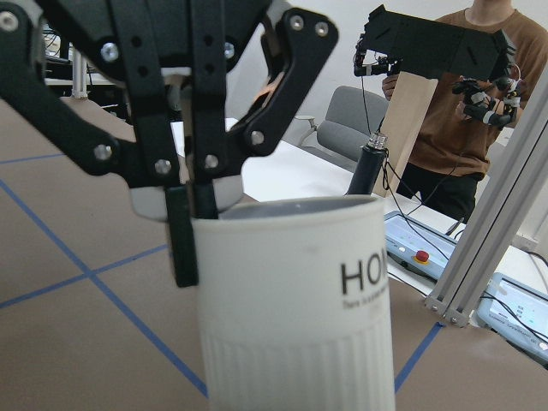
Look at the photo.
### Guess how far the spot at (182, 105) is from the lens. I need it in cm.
14.9 cm.

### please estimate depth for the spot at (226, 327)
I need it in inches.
5.2 in.

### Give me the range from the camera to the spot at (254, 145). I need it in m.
0.146 m.

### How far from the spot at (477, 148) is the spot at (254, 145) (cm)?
157.8 cm.

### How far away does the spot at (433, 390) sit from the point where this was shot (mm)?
505 mm.

